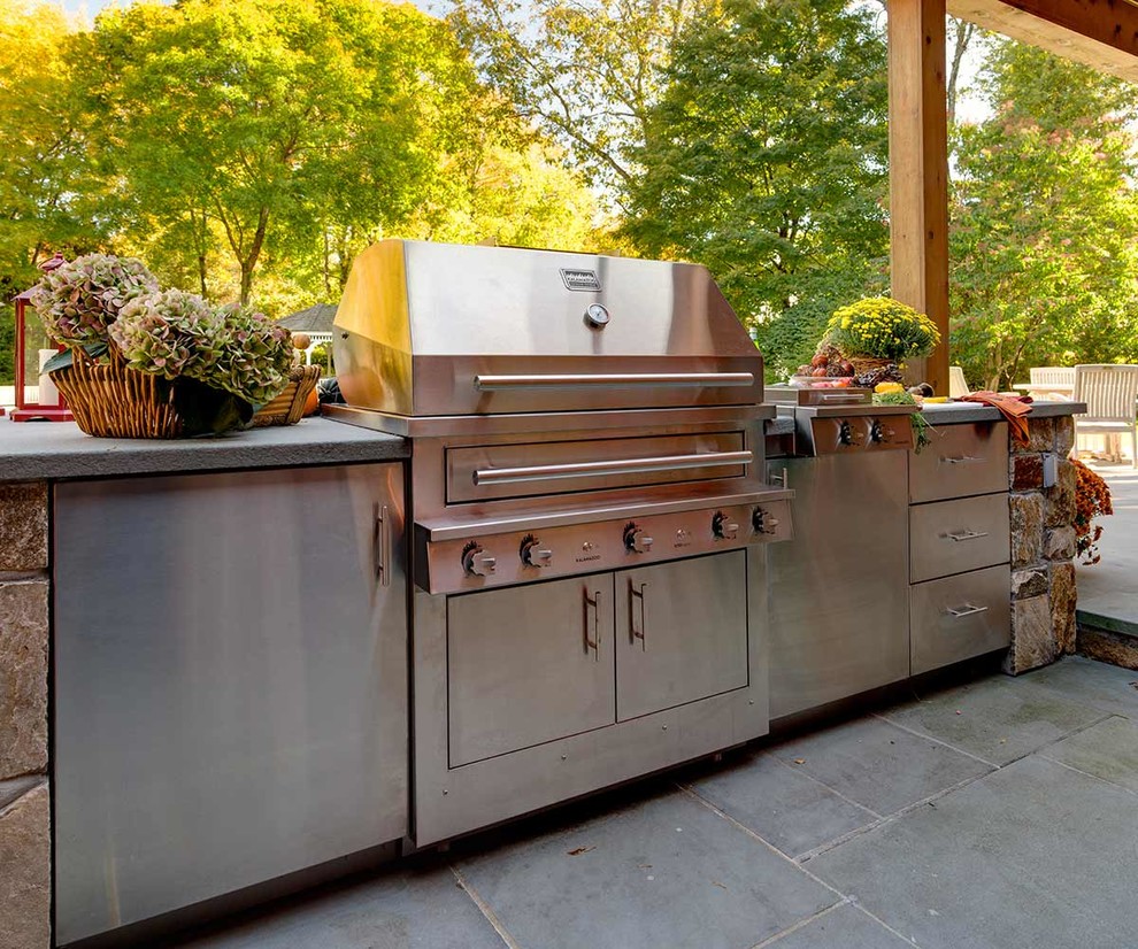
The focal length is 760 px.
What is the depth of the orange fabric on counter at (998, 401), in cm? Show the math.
Edges: (961, 395), (1029, 443)
Physical size: about 26.4 cm
Apparent size = sqrt((1029 - 961)^2 + (443 - 395)^2) = 83 px
Depth = focal length * physical size / apparent size = 760 * 26.4 / 83 = 241.7 cm
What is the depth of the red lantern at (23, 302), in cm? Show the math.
Edges: (56, 253), (55, 421)
Physical size: about 38.7 cm
Apparent size = sqrt((56 - 55)^2 + (421 - 253)^2) = 168 px
Depth = focal length * physical size / apparent size = 760 * 38.7 / 168 = 175.1 cm
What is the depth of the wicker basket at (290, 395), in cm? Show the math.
Edges: (317, 366), (264, 427)
Physical size: about 17.9 cm
Apparent size = sqrt((317 - 264)^2 + (427 - 366)^2) = 81 px
Depth = focal length * physical size / apparent size = 760 * 17.9 / 81 = 168.0 cm
